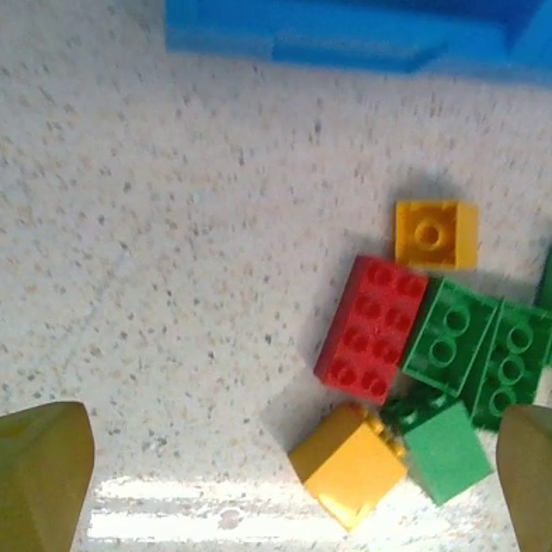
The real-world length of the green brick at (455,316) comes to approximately 4.8 cm.
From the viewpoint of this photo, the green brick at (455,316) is 26.5 cm away.
